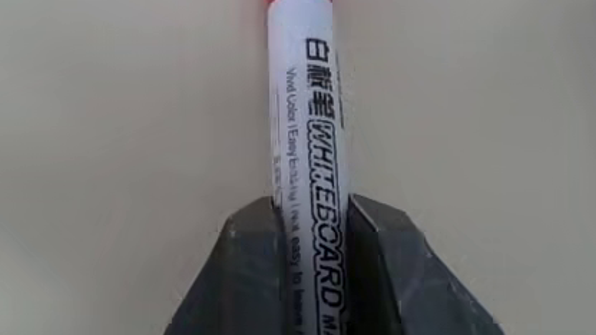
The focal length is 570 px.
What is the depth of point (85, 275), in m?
0.100
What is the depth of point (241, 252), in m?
0.077
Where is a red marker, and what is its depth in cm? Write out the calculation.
Location: (307, 106)
Edge pixels: (274, 198), (347, 194)
Span in the image = √((347 − 274)² + (198 − 194)²) = 73 px
Actual span ≈ 1.2 cm
Distance = focal length × actual span / span in the image = 570 × 1.2 / 73 = 9.4 cm
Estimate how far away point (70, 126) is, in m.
0.112
